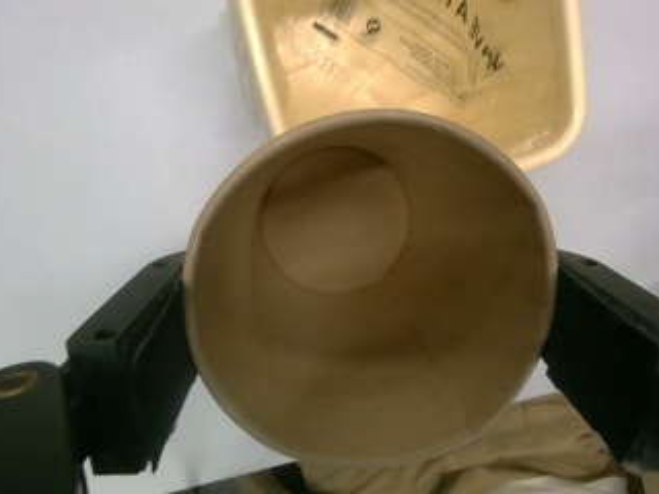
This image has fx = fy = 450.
Query: Less than 40 cm from the camera: is that where the tan paper cup at <367, 287> is?
Result: Yes.
Query: Less than 48 cm from the camera: is that where the crumpled printed wrapper at <425, 52> is?
Result: Yes.
Query: Less than 8 cm from the camera: is that where the spot at pixel <489, 315> is?
Result: No.
Query: Less than 17 cm from the camera: is that where the spot at pixel <93, 291> is?
Result: No.
Query: Less than 16 cm from the camera: is that where the spot at pixel <3, 340> is?
Result: No.
Query: Less than 78 cm from the camera: is that where the spot at pixel <147, 79> is?
Result: Yes.
Query: Can you see whether the spot at pixel <600, 474> or the spot at pixel <95, 58> is farther from the camera?
Result: Farther: the spot at pixel <600, 474>
Query: If you stretched a string from the tan paper cup at <367, 287> straight to the crumpled printed wrapper at <425, 52>, how long would it be in cm?
Result: About 23.1 cm.
